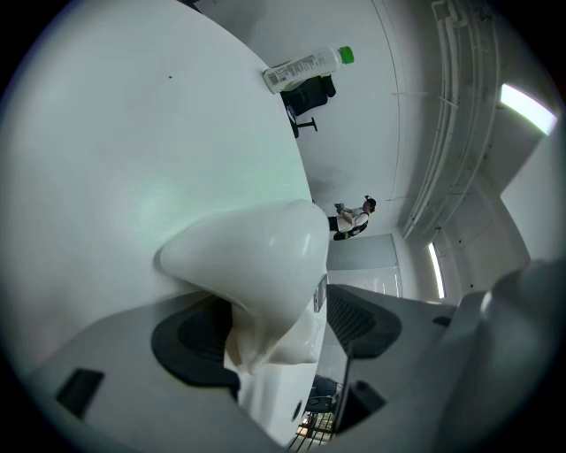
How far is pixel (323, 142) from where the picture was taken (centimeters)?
211.2 cm

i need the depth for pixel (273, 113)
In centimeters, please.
23.2 cm

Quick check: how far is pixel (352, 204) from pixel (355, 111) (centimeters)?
229.7 cm

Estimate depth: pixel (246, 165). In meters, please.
0.152 m

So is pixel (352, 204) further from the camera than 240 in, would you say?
no

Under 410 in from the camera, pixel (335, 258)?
yes

